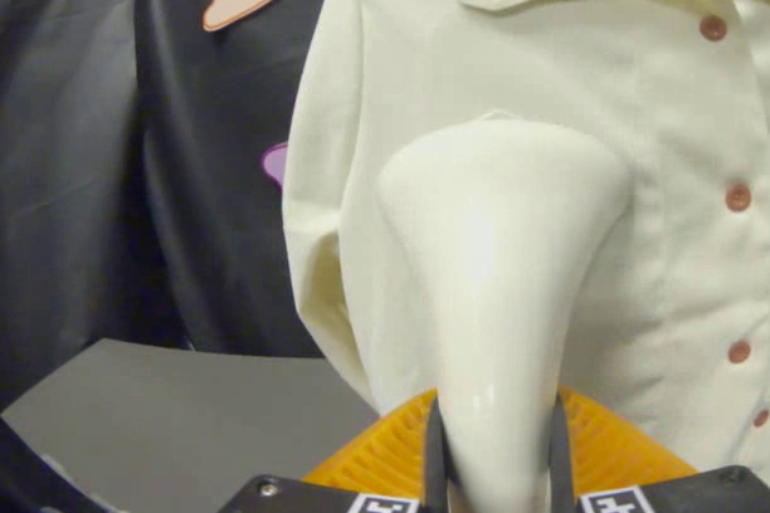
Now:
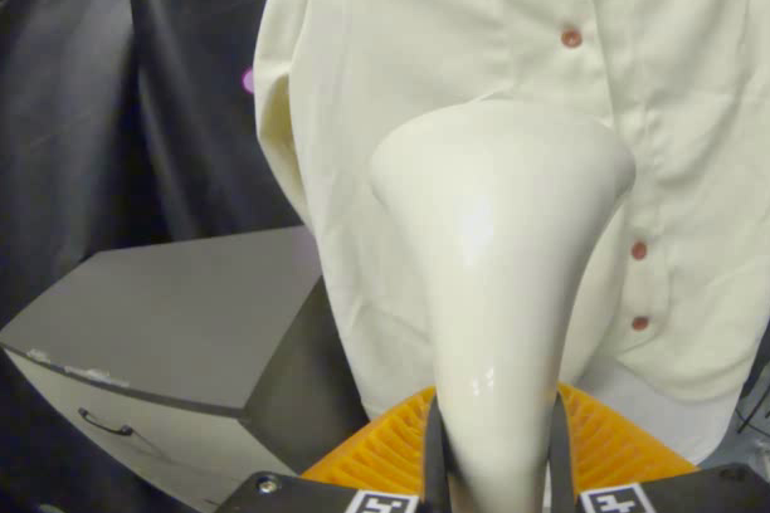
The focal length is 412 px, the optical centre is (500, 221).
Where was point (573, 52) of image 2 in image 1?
[738, 217]
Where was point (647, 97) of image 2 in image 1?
out of view
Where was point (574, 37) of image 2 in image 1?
[741, 196]
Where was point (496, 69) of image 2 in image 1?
[649, 245]
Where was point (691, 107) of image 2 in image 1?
out of view
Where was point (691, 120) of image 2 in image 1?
out of view
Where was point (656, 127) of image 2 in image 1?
out of view
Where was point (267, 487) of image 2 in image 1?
on the gripper
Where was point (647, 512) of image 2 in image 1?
on the gripper
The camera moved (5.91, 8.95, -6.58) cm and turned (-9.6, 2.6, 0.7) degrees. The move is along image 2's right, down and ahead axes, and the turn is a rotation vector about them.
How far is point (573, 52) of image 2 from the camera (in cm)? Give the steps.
Same point in image 1: (738, 217)
Lens distortion: too large to triangulate
Depth by eye ≈ 23.6 cm
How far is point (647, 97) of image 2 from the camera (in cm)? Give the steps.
Same point in image 1: out of view, so can't triangulate
Depth by eye ≈ 25.1 cm
